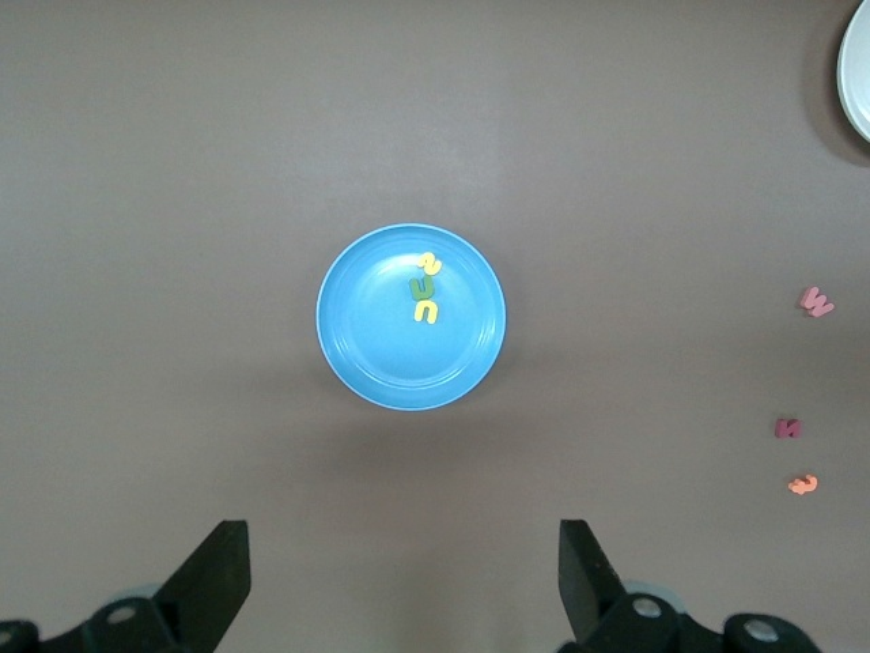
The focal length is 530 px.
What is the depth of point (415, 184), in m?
0.553
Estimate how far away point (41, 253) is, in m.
0.544
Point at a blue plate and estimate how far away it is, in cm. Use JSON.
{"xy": [412, 319], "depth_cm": 56.9}
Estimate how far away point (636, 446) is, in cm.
61.1
